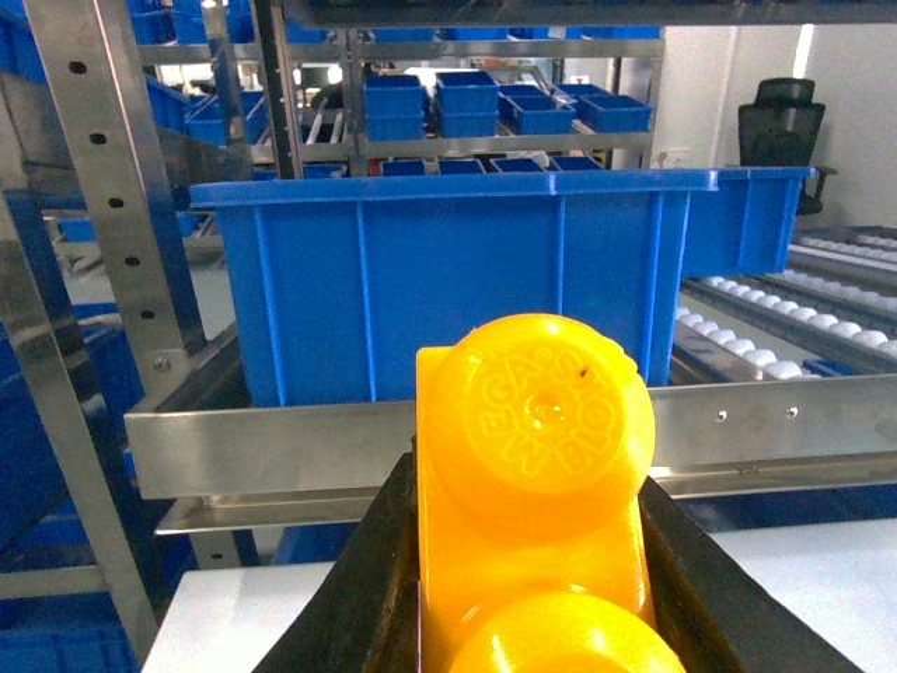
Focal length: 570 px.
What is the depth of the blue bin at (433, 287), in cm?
40.2
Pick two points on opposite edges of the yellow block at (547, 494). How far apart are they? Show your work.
Physical span ≈ 2.8 cm
Edges: (419, 497), (636, 492)
Span in the image = √((636 - 419)² + (497 - 492)²) = 217 px
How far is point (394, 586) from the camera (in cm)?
6.5
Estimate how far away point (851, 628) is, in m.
0.445
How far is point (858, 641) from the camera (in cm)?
43.5
